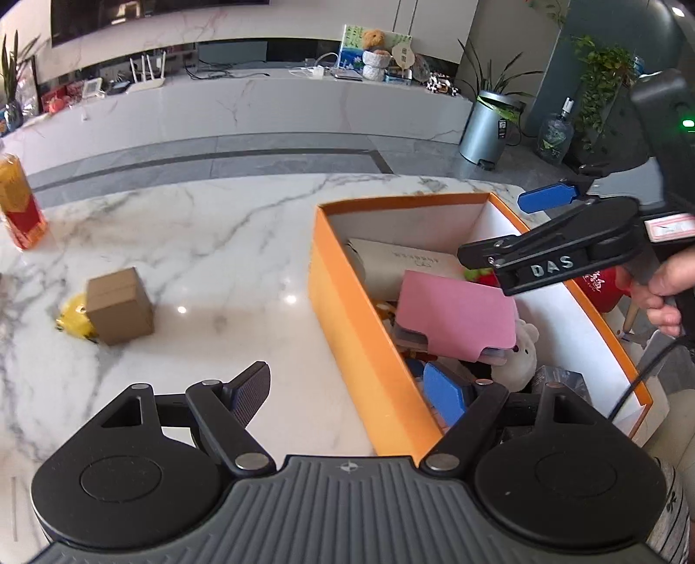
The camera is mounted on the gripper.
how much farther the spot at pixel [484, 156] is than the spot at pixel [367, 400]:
1339 mm
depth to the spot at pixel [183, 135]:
1324 mm
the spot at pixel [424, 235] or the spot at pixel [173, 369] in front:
the spot at pixel [173, 369]
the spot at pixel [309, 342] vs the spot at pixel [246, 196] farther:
the spot at pixel [246, 196]
